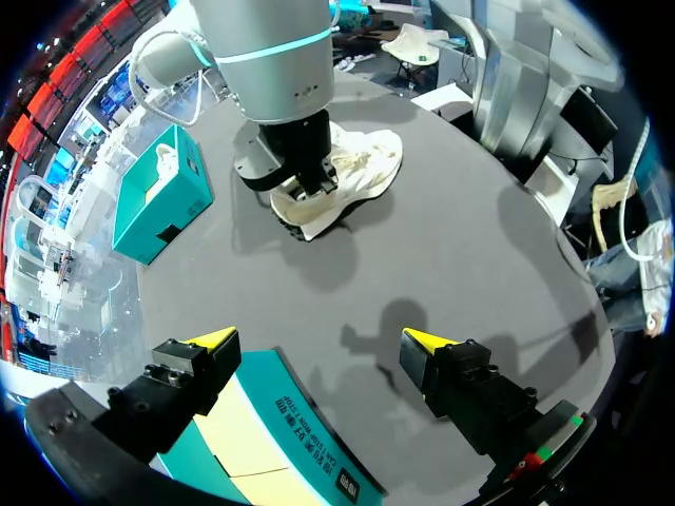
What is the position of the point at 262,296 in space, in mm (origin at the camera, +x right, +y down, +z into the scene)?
(-126, 82, 394)

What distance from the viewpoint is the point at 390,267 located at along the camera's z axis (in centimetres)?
36.2

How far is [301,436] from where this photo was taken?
0.219 meters

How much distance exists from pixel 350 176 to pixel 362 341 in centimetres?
26.5

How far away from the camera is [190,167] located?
18.49 inches

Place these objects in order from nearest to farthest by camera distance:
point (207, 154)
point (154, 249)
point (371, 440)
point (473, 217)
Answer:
point (371, 440) < point (473, 217) < point (154, 249) < point (207, 154)

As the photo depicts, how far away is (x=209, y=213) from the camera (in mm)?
502

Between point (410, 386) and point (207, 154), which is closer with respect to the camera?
point (410, 386)

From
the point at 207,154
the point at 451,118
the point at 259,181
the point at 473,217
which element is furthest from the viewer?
the point at 451,118

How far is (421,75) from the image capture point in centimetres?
164.3

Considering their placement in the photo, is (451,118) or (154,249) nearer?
(154,249)

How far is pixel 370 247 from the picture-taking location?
382 mm

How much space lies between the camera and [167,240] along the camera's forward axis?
494mm

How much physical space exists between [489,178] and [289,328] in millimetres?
503

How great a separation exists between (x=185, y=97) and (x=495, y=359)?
5705 millimetres

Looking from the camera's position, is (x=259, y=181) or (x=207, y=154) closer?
(x=259, y=181)

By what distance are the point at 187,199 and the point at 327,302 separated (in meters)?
0.412

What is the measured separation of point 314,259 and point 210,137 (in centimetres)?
64.2

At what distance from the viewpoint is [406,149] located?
43.8 cm

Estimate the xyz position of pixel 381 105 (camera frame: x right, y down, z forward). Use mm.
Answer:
(140, -403, 509)

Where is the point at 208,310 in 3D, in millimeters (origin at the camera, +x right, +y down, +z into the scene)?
(-256, 122, 408)

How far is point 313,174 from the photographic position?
26.8 cm

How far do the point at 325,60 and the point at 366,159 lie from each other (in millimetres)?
241
